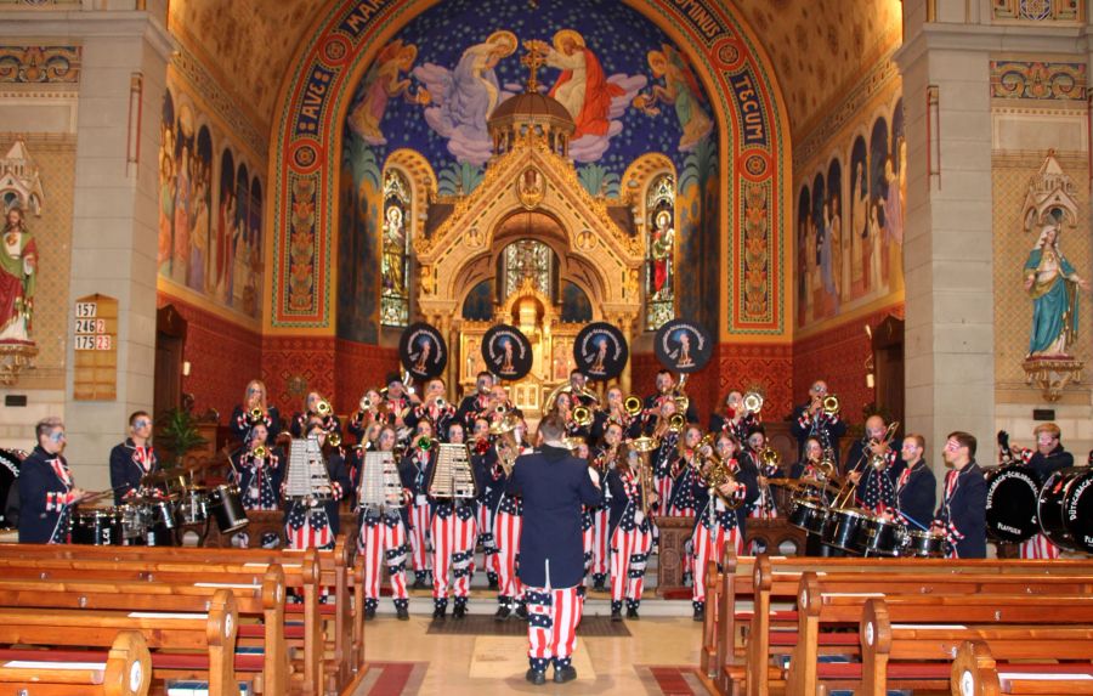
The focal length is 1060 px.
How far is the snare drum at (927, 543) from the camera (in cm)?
818.0
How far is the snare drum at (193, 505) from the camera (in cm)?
928.9
